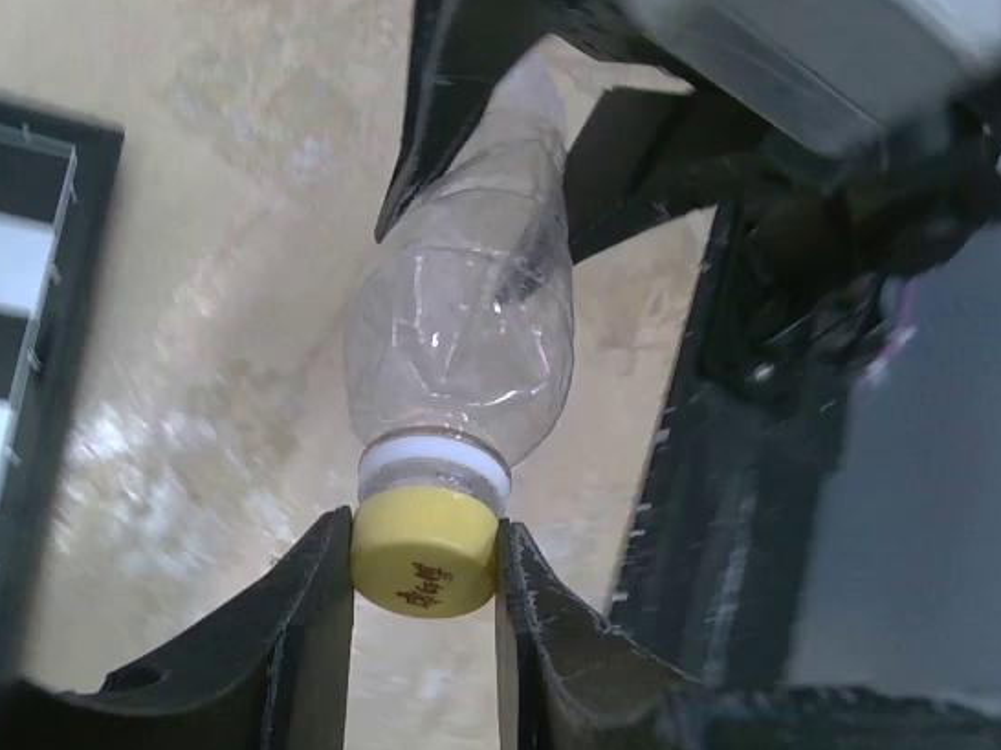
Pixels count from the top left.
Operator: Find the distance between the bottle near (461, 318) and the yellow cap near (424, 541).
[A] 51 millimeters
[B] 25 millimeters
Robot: [A] 51 millimeters
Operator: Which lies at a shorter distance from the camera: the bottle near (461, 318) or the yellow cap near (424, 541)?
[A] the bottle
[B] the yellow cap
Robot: [B] the yellow cap
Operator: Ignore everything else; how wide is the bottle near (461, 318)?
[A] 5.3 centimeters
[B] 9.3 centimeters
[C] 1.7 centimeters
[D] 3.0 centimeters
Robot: [A] 5.3 centimeters
